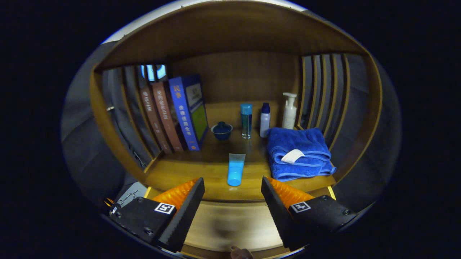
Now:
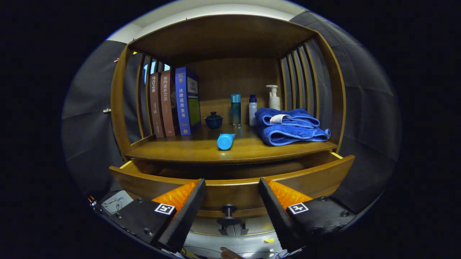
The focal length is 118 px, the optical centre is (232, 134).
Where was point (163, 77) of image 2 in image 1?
[157, 92]
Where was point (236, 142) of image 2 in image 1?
[245, 171]
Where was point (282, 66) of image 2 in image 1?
[303, 64]
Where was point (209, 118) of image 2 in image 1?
[217, 132]
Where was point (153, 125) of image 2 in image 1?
[159, 143]
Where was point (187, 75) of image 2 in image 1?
[185, 86]
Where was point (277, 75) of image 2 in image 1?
[296, 73]
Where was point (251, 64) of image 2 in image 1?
[266, 59]
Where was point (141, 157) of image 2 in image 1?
[157, 188]
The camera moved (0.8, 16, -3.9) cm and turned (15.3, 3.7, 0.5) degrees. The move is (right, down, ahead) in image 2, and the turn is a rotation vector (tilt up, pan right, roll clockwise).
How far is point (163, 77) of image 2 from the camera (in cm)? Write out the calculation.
In image 1: (157, 92)
Lens distortion: too large to triangulate
Depth ≈ 30.6 cm
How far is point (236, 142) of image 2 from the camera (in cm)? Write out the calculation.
In image 1: (245, 171)
Lens distortion: too large to triangulate
Depth ≈ 28.4 cm
